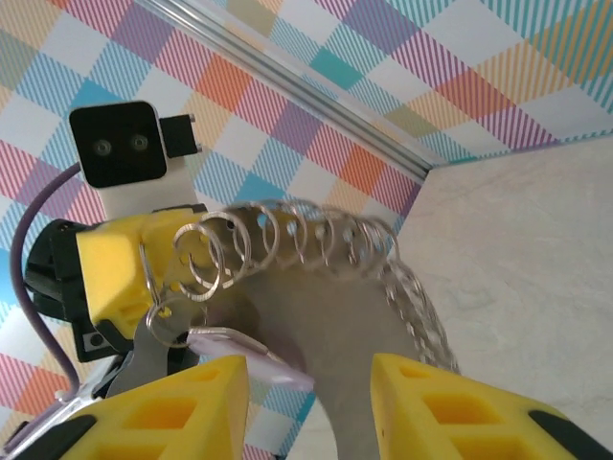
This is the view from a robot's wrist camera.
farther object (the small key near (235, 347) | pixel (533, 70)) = pixel (533, 70)
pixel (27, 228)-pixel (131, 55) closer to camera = pixel (27, 228)
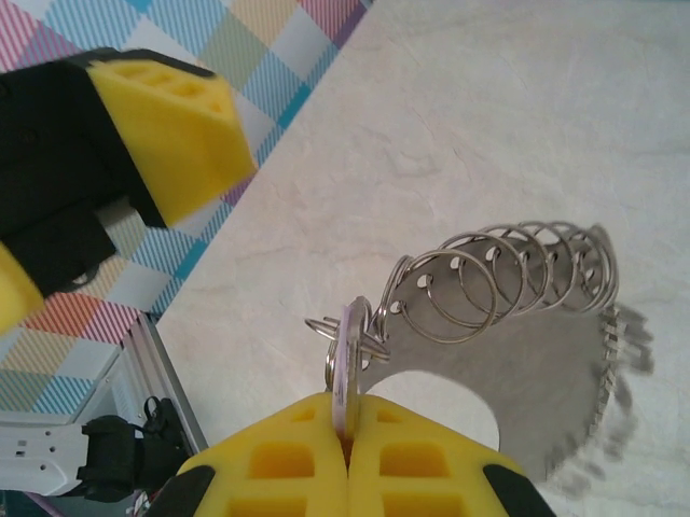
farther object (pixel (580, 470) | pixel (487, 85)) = pixel (487, 85)
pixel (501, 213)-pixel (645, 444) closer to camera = pixel (645, 444)
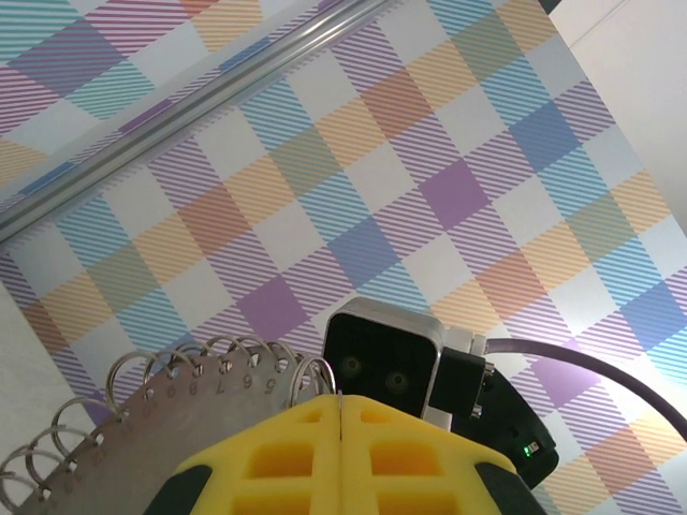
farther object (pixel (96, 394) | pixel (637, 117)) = pixel (637, 117)
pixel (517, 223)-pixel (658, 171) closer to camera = pixel (517, 223)
